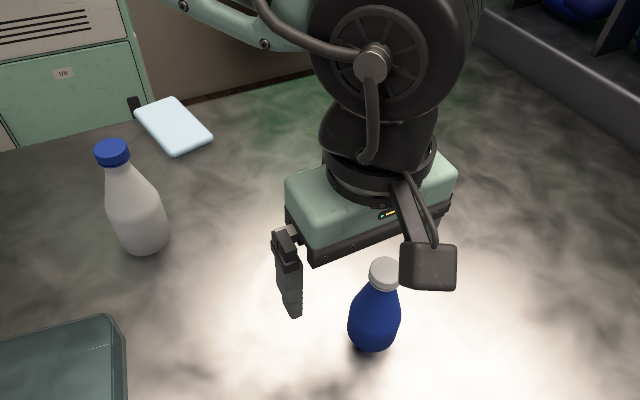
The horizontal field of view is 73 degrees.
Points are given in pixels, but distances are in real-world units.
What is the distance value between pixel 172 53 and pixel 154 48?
7.8 cm

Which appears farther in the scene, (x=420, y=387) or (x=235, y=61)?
(x=235, y=61)

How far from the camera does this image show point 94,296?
0.461m

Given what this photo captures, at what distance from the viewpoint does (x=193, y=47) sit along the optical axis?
6.300ft

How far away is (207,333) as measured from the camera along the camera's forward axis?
0.437m

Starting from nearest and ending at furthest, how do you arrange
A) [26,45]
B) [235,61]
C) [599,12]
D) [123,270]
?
1. [123,270]
2. [599,12]
3. [26,45]
4. [235,61]

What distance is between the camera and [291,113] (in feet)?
2.265

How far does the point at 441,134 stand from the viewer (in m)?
0.667

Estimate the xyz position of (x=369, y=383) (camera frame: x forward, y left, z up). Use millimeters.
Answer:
(409, -46, -172)

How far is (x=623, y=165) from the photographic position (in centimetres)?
63.2

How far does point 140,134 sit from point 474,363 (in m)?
0.534

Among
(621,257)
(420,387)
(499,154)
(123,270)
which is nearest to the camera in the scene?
(420,387)

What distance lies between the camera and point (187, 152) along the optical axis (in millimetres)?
613

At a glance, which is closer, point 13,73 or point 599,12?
point 599,12

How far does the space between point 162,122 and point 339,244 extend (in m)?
0.454

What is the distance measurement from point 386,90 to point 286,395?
310 mm

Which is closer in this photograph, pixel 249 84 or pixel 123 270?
pixel 123 270

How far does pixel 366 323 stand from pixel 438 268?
0.197 m

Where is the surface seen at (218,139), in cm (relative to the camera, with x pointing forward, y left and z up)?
(64.1, 14.9, 8.9)

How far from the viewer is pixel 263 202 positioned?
55.9cm

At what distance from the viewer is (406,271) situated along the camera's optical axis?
0.730 ft

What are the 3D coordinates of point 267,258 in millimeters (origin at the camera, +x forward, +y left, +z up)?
(501, 60, -67)

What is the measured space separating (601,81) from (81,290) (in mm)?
762
